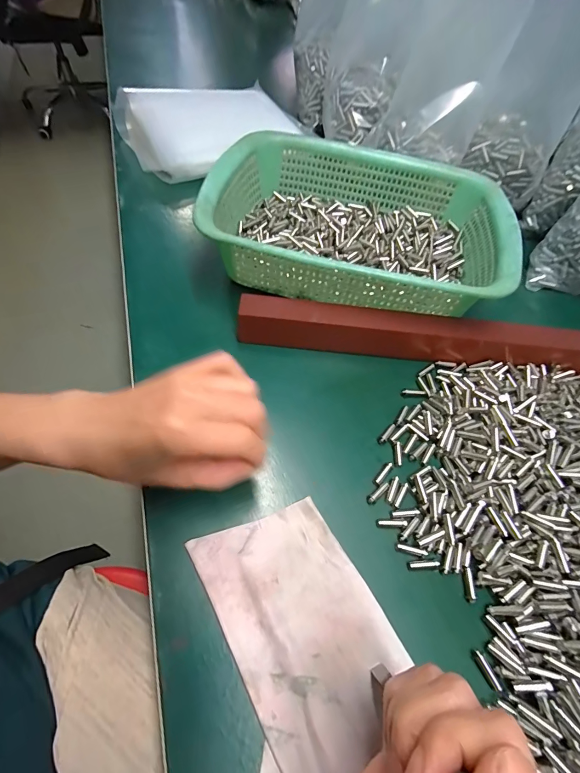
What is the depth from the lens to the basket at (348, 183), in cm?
38.2
